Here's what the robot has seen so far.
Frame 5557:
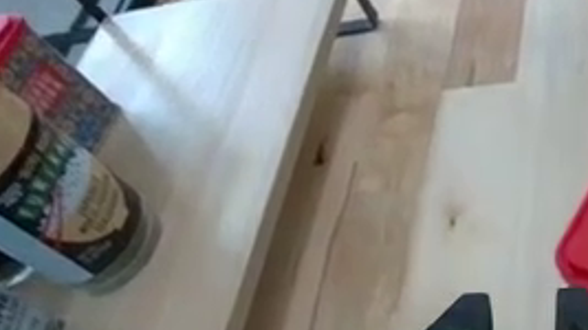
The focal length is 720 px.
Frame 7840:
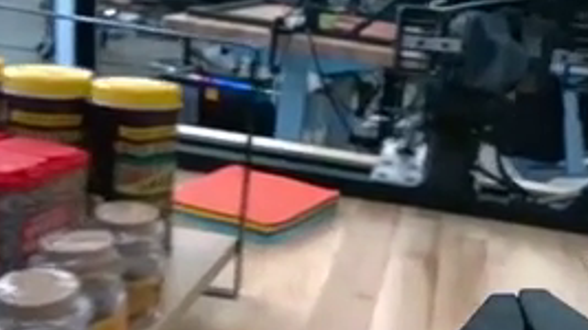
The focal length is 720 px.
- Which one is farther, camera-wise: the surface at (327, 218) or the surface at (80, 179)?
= surface at (327, 218)
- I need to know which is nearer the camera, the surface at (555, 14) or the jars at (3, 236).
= jars at (3, 236)
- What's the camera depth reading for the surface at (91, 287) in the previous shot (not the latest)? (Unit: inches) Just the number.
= 14.7
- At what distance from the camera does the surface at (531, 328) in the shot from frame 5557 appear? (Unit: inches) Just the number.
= 11.7
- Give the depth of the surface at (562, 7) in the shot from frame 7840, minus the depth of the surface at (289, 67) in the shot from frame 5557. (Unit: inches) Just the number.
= 6.2
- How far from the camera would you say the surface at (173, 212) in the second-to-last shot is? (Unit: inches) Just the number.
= 15.4
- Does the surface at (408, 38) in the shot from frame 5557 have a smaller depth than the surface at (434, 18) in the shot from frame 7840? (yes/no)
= yes
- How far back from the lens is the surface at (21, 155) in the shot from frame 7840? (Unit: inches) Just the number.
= 15.3
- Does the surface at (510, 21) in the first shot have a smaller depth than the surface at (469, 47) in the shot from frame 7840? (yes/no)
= yes
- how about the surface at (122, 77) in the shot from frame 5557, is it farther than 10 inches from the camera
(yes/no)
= yes
